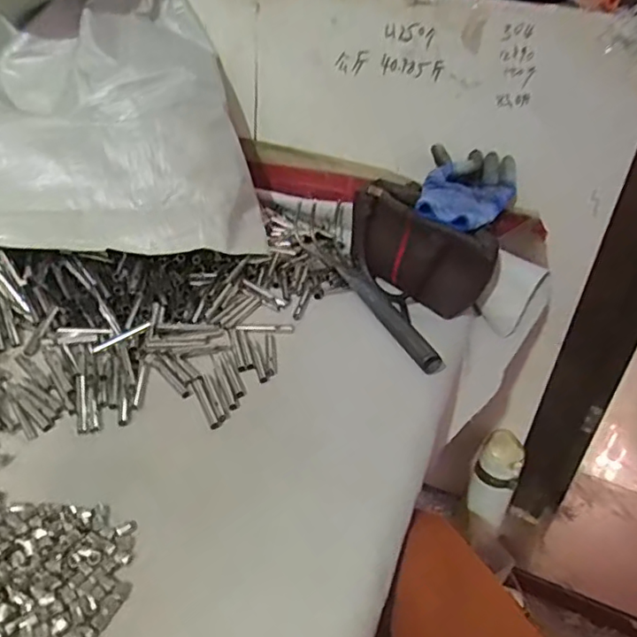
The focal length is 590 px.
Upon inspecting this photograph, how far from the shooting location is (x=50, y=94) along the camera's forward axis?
759 millimetres

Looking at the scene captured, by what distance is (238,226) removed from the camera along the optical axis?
748 millimetres

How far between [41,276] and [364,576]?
1.658 feet

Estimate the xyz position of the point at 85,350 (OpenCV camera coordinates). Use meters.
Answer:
(-0.248, 0.034, 0.633)

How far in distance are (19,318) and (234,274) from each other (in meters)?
0.248

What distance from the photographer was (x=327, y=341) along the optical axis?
66.3 cm

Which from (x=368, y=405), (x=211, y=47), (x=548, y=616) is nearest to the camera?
(x=368, y=405)

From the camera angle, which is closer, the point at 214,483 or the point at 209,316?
the point at 214,483

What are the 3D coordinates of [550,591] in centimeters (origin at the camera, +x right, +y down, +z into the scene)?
(36.0, 42.3, 92.3)

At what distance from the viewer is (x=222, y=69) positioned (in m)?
0.838

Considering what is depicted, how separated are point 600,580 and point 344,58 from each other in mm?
883

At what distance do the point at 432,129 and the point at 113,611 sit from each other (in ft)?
2.081

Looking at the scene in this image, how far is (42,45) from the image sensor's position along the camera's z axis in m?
0.784

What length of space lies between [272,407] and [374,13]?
19.09 inches

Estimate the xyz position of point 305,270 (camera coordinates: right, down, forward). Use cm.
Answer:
(-1.7, -6.3, 78.0)

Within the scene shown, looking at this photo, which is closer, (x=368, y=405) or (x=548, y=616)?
(x=368, y=405)

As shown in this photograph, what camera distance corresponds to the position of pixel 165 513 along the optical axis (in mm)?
490

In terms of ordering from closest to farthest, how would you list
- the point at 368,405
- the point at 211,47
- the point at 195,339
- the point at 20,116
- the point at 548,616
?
the point at 368,405 → the point at 195,339 → the point at 20,116 → the point at 211,47 → the point at 548,616

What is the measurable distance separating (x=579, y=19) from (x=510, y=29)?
73mm

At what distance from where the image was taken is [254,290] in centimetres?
73.7

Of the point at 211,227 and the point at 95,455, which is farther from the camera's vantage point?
the point at 211,227

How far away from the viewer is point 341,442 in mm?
537

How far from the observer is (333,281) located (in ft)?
2.476
